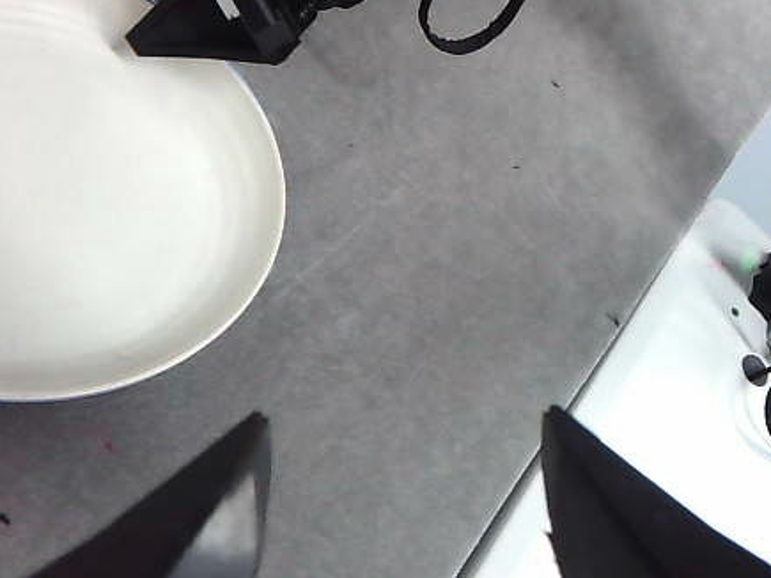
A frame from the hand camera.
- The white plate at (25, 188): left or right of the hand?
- Left
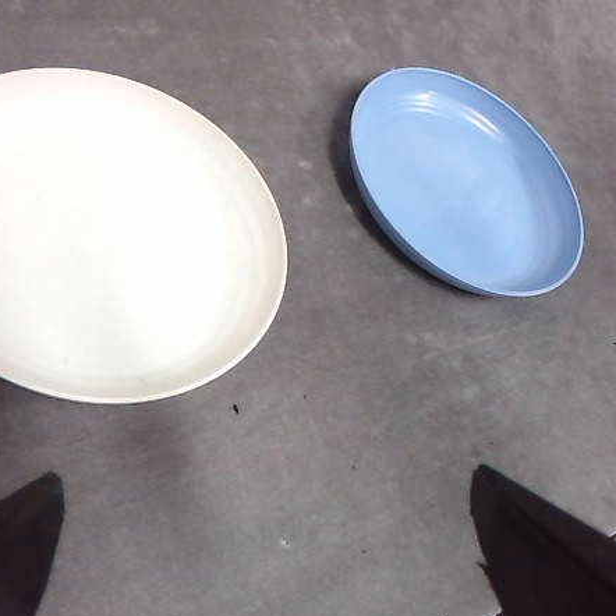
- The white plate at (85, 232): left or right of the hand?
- Left
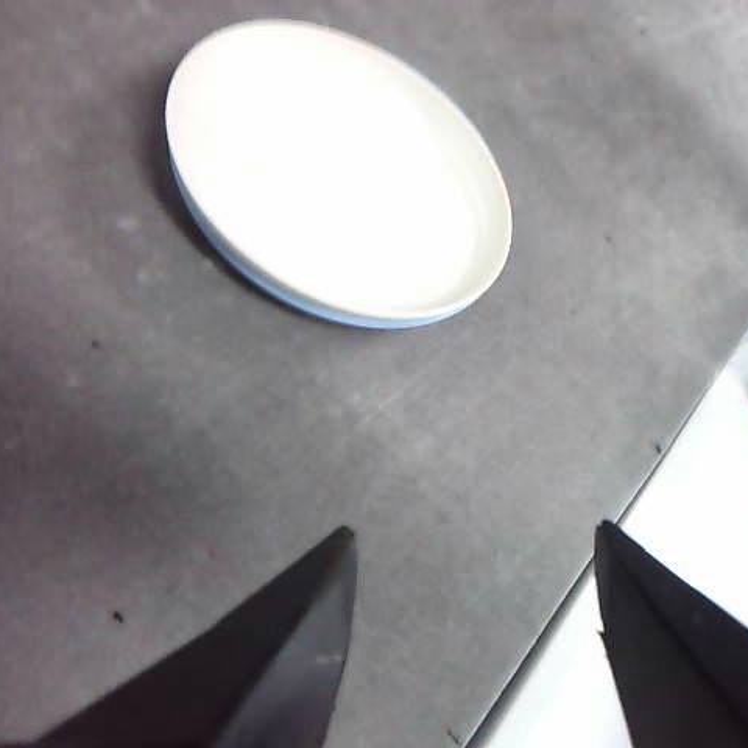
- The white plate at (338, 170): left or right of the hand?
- Left
